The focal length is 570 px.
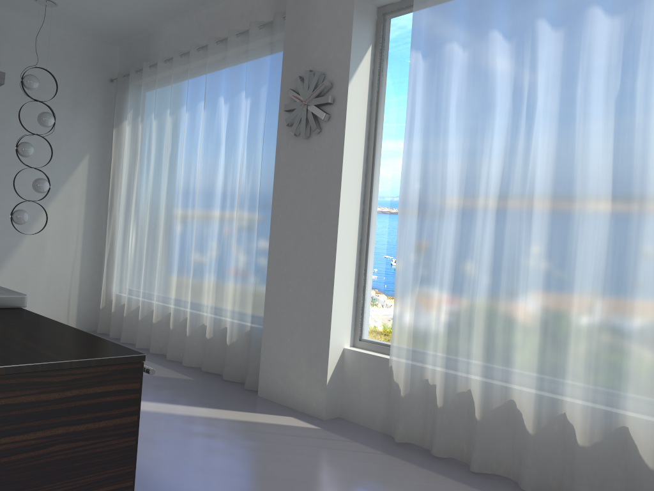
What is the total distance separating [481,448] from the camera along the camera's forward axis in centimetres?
316

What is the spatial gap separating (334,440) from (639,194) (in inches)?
88.2

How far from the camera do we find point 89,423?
1.53 meters

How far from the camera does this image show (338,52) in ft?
13.4

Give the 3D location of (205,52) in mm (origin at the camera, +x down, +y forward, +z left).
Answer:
(-1892, 5546, 1191)

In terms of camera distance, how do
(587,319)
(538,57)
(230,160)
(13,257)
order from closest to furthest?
1. (587,319)
2. (538,57)
3. (230,160)
4. (13,257)

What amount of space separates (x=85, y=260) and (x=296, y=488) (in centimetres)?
497

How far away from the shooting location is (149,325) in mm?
5980

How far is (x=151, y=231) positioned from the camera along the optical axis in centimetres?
599

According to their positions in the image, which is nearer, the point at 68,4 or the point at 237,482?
the point at 237,482

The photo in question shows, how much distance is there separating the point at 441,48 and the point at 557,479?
2575 mm

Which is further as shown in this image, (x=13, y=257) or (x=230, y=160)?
(x=13, y=257)

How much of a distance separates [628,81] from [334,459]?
2.52 m

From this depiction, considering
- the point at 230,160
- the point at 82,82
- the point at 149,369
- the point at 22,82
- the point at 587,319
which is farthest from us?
the point at 82,82

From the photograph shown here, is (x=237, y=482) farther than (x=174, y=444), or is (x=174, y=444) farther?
(x=174, y=444)

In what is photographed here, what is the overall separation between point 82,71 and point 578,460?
21.3 feet

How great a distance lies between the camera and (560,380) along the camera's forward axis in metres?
2.94

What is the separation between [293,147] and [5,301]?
8.18 ft

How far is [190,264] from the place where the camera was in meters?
5.52

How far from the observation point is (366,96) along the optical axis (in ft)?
13.6

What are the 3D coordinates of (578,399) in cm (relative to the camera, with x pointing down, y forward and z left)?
(77, 283, -126)

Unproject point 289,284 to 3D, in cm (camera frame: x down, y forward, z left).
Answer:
(29, 431, 28)

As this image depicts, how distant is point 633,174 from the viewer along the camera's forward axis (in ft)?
9.02
